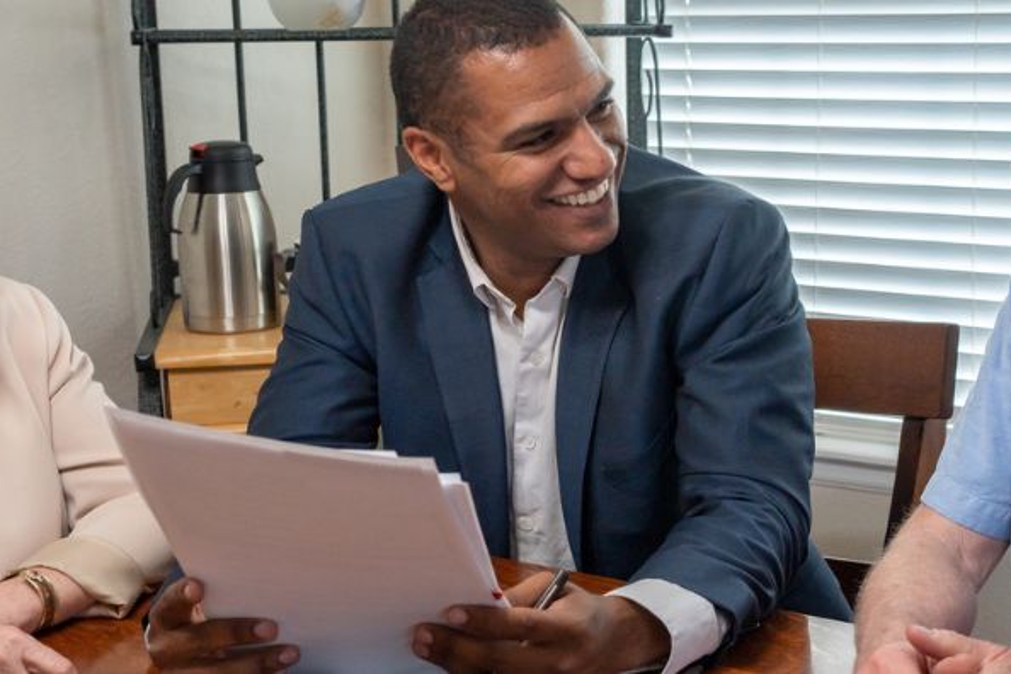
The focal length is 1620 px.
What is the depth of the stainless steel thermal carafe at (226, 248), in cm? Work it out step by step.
Opposite edges: (215, 141), (235, 334)
Actual span: about 31.2 cm
Apparent span = sqrt((235 - 215)^2 + (334 - 141)^2) = 194 px
Distance from the camera = focal length * actual span / apparent span = 1620 * 31.2 / 194 = 260.5 cm
